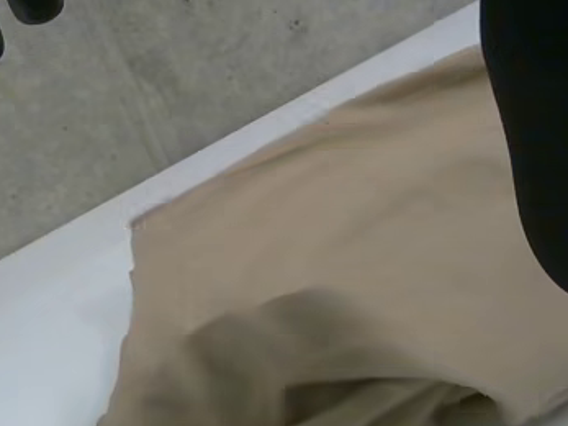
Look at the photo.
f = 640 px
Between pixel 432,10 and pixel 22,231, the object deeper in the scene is pixel 432,10.
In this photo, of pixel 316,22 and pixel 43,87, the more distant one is pixel 316,22.
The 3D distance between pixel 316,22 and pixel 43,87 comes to 324 millimeters.
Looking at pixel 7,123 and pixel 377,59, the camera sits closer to pixel 7,123.
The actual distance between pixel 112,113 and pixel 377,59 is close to 321 millimeters.
